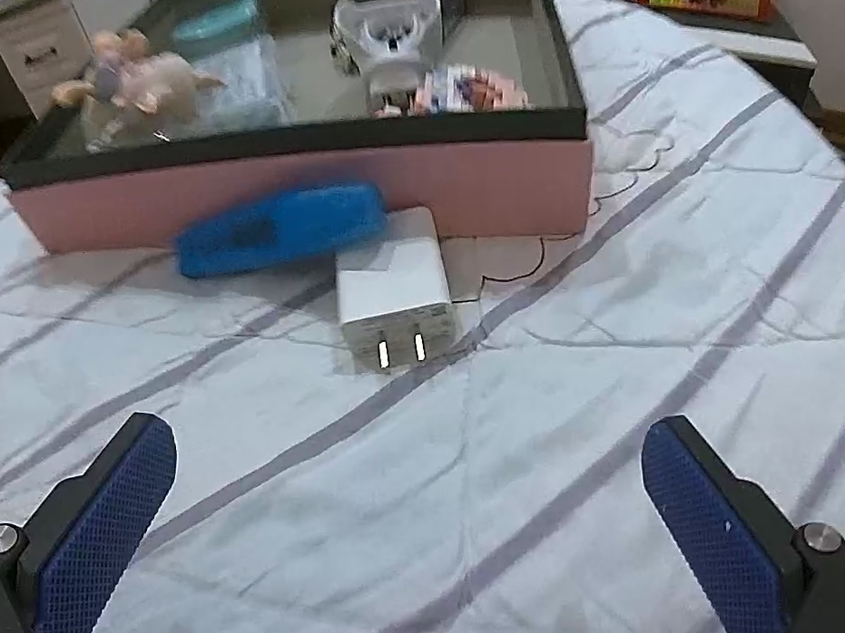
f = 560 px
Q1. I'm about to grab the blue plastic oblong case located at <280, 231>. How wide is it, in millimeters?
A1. 28 mm

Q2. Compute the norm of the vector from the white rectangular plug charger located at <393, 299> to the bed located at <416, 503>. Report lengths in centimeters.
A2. 6.8 cm

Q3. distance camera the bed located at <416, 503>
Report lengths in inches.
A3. 6.2 in

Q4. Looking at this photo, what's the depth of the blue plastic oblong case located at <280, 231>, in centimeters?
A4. 20.9 cm

